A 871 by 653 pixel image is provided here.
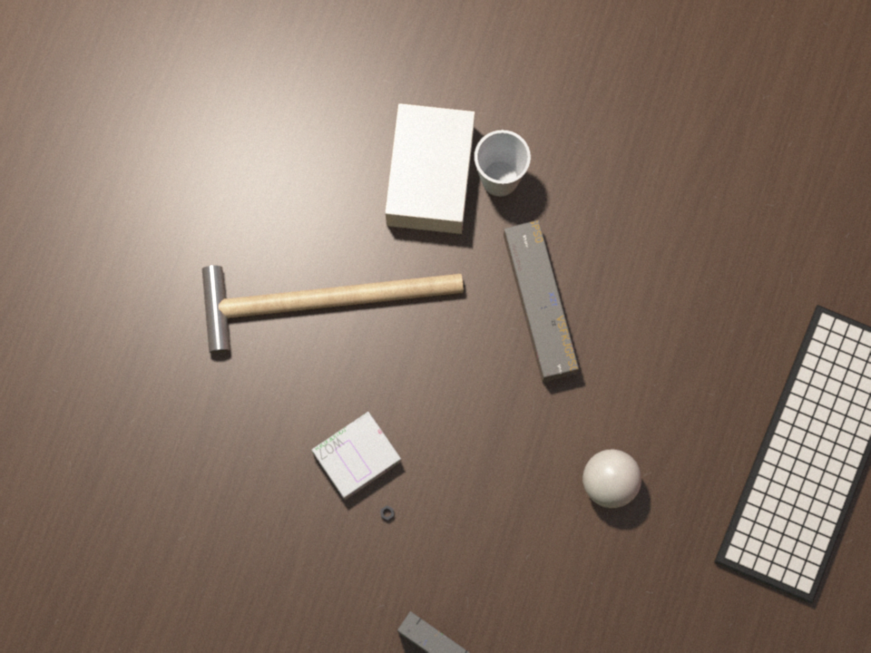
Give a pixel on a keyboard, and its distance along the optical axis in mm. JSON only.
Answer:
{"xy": [807, 462], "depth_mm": 2255}

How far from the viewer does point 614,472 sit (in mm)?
2195

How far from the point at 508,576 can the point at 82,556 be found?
534 mm

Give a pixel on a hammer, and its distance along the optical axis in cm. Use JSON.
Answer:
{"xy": [307, 299], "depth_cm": 228.8}

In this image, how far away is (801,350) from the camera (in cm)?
228.7

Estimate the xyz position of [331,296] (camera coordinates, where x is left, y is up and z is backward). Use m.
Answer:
(0.133, 0.039, -2.289)

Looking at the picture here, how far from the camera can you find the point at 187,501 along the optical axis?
2259 millimetres

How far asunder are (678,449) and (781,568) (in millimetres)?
195

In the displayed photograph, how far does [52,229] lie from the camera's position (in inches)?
91.84

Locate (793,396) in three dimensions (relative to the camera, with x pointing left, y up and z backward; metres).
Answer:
(-0.453, -0.089, -2.271)

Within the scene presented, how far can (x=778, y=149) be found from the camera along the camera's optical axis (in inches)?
92.81

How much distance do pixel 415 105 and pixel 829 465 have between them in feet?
2.28

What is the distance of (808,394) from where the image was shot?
89.43 inches

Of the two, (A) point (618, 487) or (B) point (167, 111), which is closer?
(A) point (618, 487)

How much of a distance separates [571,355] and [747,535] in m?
0.31

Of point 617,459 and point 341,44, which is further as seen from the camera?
point 341,44

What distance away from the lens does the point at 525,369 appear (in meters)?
2.29

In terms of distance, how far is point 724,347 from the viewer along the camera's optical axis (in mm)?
2301
